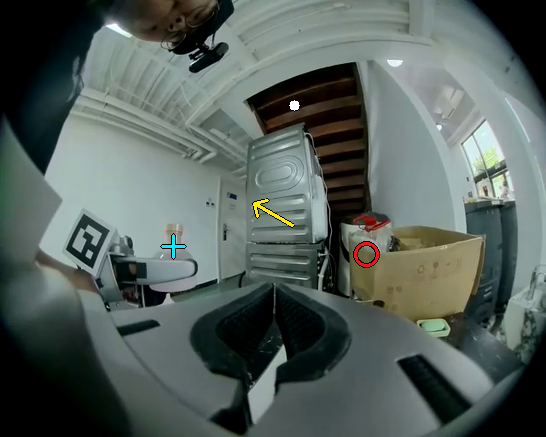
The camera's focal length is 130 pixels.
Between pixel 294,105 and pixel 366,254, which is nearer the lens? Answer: pixel 366,254
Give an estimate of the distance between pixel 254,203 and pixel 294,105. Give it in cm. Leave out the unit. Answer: 131.8
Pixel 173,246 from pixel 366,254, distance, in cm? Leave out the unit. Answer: 54.9
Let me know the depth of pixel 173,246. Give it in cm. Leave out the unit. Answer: 16.6
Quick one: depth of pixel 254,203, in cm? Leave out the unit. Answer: 89.7
